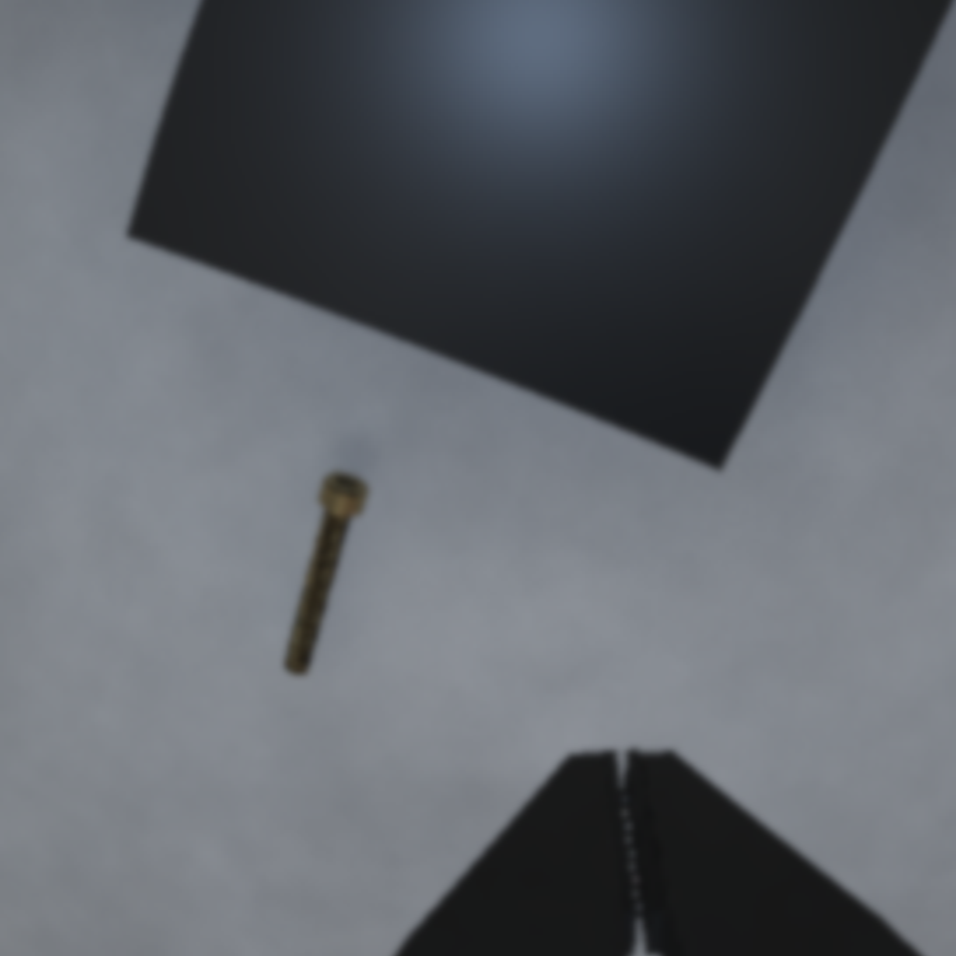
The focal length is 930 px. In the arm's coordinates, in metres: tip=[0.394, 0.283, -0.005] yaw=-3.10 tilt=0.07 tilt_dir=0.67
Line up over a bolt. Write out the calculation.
Bolt: pixel (323, 565)
Spot straight below the gripper: (615, 619)
Offset right in the image ~ -0.048 m
Offset up in the image ~ 0.012 m
Image right, in the arm's axes = (cos(yaw), sin(yaw)) = (cos(-3.10), sin(-3.10)) = (-0.999, -0.042)
Image up, in the arm's axes = (-sin(yaw), cos(yaw)) = (0.042, -0.999)
Move = offset right * image right + offset up * image up = -0.048 * (-0.999, -0.042) + 0.012 * (0.042, -0.999) = (0.048, -0.010) m
Goal = tip + move = (0.394, 0.283) + (0.048, -0.010) = (0.442, 0.273) m
Length of the move = sqrt(0.048**2 + (-0.010)**2) = 0.049 m
Lined up before moving (within 0.02 m)? 0.049 >= 0.02, so no
